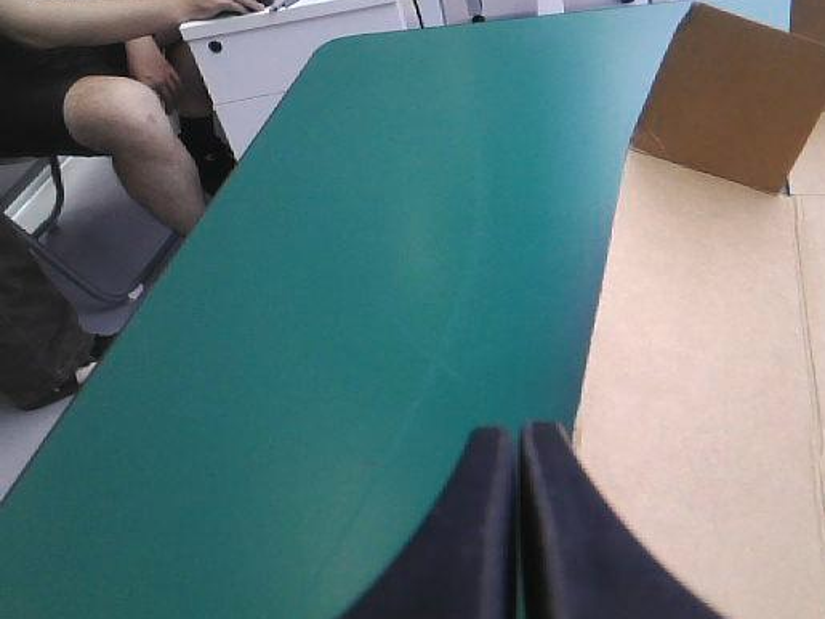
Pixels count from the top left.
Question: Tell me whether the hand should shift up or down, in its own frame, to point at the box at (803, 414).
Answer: Down.

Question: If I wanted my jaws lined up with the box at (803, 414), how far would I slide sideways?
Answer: 12.5 cm right.

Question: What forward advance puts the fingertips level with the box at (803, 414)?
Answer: ~19.0 cm.

